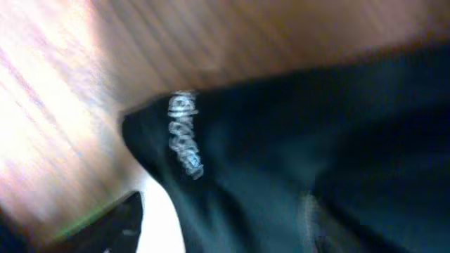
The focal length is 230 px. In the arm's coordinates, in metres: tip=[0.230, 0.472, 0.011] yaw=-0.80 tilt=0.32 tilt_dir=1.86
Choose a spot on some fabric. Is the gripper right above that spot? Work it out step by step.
Fabric: pixel (294, 158)
Where the gripper would land: (234, 184)
Gap right in the image ≈ 0.027 m
Gap up in the image ≈ 0.019 m
Image right, in the arm's axes = (cos(yaw), sin(yaw)) = (cos(-0.80), sin(-0.80)) = (0.697, -0.717)
Image up, in the arm's axes = (-sin(yaw), cos(yaw)) = (0.717, 0.697)
Move = gap right × image right + gap up × image up = 0.027 × (0.697, -0.717) + 0.019 × (0.717, 0.697) = (0.032, -0.006) m
Target = tip + move = (0.230, 0.472) + (0.032, -0.006) = (0.262, 0.466) m
Length of the move = √(0.032² + (-0.006)²) = 0.033 m
Lined up (within 0.02 m)? 0.033 ≥ 0.02, so no
